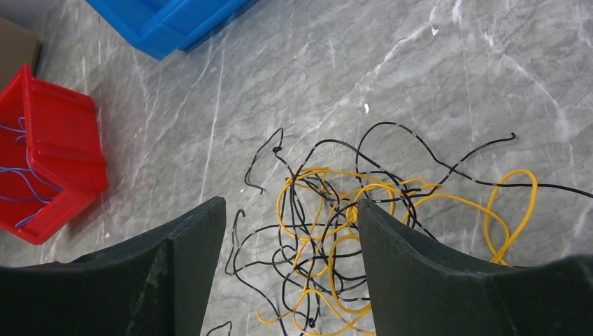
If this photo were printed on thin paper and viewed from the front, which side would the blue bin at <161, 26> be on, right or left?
Left
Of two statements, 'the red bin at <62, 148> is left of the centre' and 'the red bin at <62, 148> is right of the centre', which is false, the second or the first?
The second
